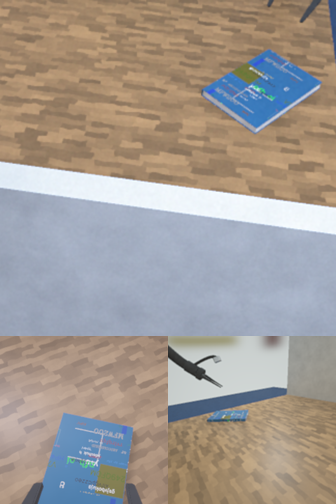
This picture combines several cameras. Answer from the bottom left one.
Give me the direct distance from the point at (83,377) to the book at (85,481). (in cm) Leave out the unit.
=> 23.5
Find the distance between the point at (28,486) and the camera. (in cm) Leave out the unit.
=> 27.4
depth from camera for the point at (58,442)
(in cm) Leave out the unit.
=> 28.9
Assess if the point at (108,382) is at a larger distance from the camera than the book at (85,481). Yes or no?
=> yes
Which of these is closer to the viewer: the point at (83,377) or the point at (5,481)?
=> point at (5,481)
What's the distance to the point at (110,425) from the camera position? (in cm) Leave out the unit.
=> 29.9
